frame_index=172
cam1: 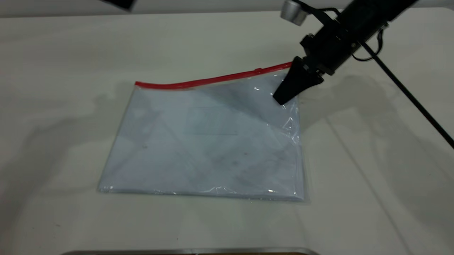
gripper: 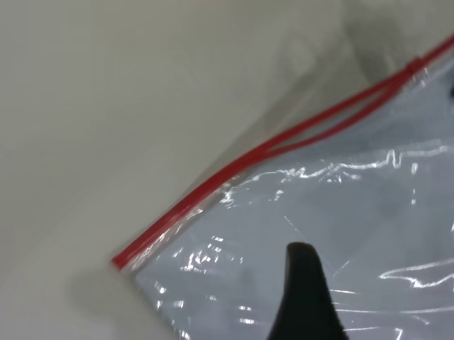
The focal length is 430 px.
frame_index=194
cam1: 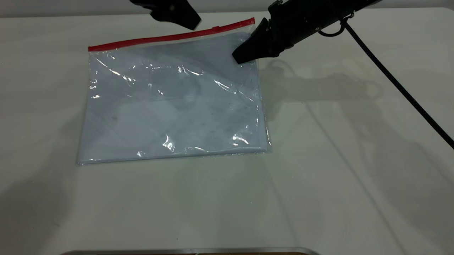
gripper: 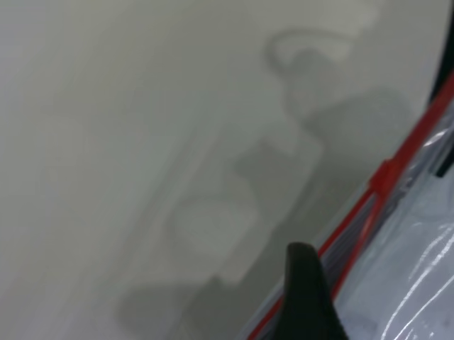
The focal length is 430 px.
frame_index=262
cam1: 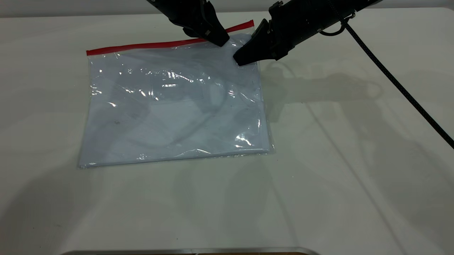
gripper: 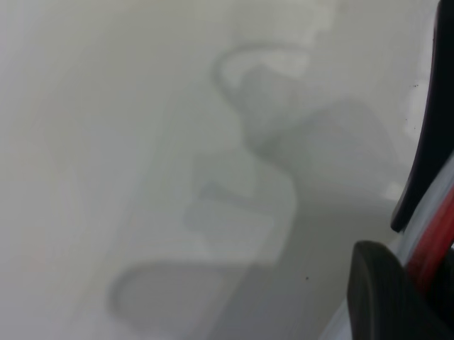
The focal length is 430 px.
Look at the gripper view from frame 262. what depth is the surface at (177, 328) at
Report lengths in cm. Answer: approx. 23.2 centimeters
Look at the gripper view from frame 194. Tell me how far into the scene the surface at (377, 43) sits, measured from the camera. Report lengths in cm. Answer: approx. 34.2 centimeters
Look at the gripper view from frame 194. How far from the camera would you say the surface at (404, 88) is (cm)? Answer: approx. 33.0 centimeters
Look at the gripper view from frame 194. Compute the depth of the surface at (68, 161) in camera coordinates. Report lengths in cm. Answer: approx. 29.2 centimeters
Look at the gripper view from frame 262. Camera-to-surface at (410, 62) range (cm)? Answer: approx. 29.4 centimeters
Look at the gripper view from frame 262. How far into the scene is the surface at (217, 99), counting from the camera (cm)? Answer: approx. 27.5 centimeters
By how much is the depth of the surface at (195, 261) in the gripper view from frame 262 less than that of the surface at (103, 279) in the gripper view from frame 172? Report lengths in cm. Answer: 7.2 centimeters
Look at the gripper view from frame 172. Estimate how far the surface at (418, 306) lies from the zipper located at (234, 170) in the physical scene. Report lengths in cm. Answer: approx. 18.0 centimeters
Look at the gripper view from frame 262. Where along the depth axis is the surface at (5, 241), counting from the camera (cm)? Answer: approx. 24.0 centimeters
